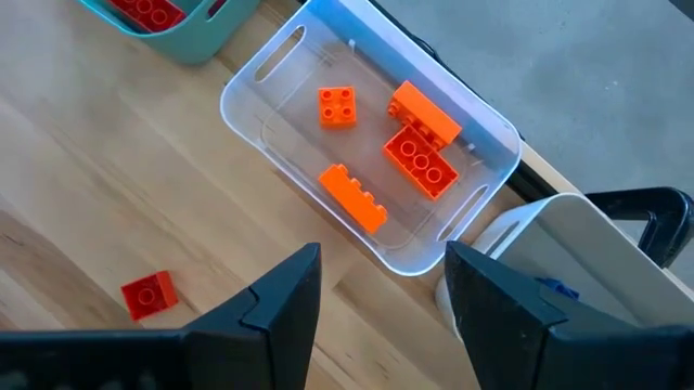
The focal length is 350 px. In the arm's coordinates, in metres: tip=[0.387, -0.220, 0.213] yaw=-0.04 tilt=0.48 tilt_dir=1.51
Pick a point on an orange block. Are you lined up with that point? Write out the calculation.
Orange block: pixel (370, 212)
Going straight down, the gripper lands at: (362, 244)
Gap right in the picture ≈ 0.005 m
Gap up in the picture ≈ 0.027 m
Picture right, in the arm's axes = (cos(yaw), sin(yaw)) = (cos(-0.04), sin(-0.04)) = (0.999, -0.040)
Picture up, in the arm's axes = (-sin(yaw), cos(yaw)) = (0.040, 0.999)
Move = gap right × picture right + gap up × picture up = 0.005 × (0.999, -0.040) + 0.027 × (0.040, 0.999) = (0.006, 0.027) m
Target = tip + move = (0.387, -0.220) + (0.006, 0.027) = (0.393, -0.193) m
Length of the move = √(0.006² + 0.027²) = 0.028 m
Lined up (within 0.02 m)? 0.028 ≥ 0.02, so no
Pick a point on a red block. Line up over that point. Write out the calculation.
Red block: pixel (150, 291)
Going straight down, the gripper lands at: (362, 244)
Gap right in the picture ≈ -0.179 m
Gap up in the picture ≈ -0.041 m
Picture right, in the arm's axes = (cos(yaw), sin(yaw)) = (cos(-0.04), sin(-0.04)) = (0.999, -0.040)
Picture up, in the arm's axes = (-sin(yaw), cos(yaw)) = (0.040, 0.999)
Move = gap right × picture right + gap up × picture up = -0.179 × (0.999, -0.040) + (-0.041) × (0.040, 0.999) = (-0.180, -0.034) m
Target = tip + move = (0.387, -0.220) + (-0.180, -0.034) = (0.207, -0.254) m
Length of the move = √((-0.180)² + (-0.034)²) = 0.183 m
Lined up already (within 0.02 m)? 0.183 ≥ 0.02, so no
